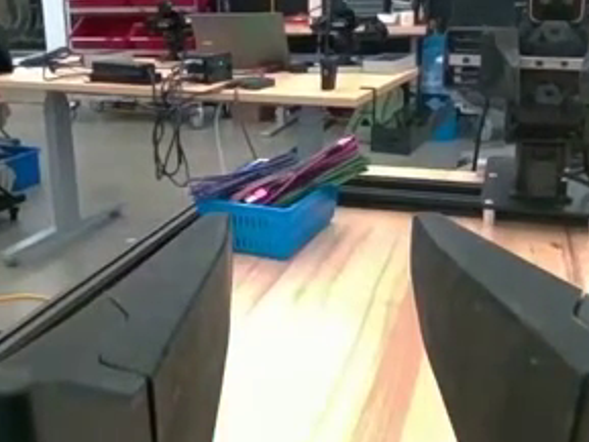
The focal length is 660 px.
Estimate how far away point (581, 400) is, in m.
0.060
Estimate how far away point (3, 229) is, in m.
3.133
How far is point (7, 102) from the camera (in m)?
3.402
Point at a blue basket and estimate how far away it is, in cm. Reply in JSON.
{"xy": [272, 231], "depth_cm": 64.7}
